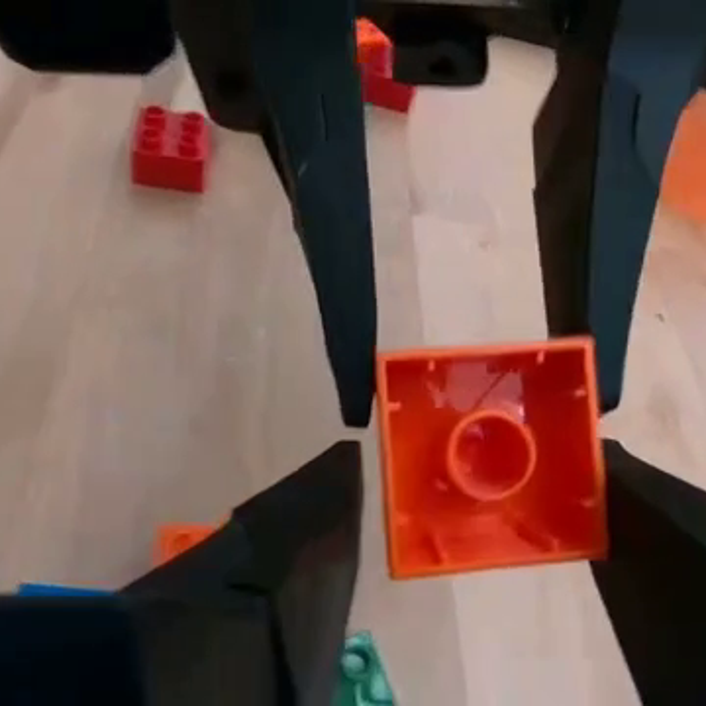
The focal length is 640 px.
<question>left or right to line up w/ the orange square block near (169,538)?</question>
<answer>left</answer>
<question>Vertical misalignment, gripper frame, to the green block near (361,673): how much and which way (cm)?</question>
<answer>9.0 cm down</answer>
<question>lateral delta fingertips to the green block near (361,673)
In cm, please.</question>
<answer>2.4 cm left</answer>
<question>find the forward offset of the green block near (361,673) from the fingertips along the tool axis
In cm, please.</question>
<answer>4.0 cm</answer>
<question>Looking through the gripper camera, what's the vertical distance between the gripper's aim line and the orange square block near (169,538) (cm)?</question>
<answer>5.8 cm down</answer>
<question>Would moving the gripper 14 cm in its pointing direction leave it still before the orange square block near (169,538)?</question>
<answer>no</answer>
